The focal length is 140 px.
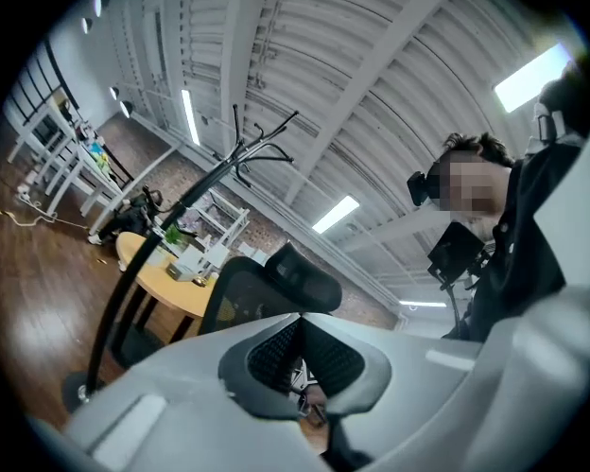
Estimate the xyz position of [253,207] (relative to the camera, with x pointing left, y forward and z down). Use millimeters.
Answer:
(958, 3240, -666)

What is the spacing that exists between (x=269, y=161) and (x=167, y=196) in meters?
2.521

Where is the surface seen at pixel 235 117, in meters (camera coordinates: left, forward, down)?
(0.244, 0.471, -0.490)

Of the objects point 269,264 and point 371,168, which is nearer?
point 269,264

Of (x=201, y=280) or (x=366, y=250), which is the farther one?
(x=366, y=250)

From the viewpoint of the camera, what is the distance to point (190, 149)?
10.236 feet

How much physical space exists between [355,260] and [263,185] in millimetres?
3063

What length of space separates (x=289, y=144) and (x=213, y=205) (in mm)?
2088

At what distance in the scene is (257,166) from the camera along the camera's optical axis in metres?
2.966

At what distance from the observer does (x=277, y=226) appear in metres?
3.281

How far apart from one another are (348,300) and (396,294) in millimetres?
1686

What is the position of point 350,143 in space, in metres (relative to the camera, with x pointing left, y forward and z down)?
(-0.715, 1.613, -1.215)

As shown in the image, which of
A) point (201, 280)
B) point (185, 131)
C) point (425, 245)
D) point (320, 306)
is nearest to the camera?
point (320, 306)

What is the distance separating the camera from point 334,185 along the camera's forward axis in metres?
2.311

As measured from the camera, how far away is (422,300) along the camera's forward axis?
293.7 cm

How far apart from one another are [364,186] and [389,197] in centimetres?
40.1

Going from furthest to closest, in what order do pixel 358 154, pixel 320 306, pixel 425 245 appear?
pixel 425 245
pixel 358 154
pixel 320 306

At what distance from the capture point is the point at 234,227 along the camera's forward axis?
240.6cm

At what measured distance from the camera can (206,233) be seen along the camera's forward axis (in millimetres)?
2729

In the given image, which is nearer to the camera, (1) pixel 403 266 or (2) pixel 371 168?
(2) pixel 371 168

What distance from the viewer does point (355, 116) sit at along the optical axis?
1310 millimetres

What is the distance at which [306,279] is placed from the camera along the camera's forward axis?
49.5 cm

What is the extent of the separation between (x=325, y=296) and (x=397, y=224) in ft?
7.081
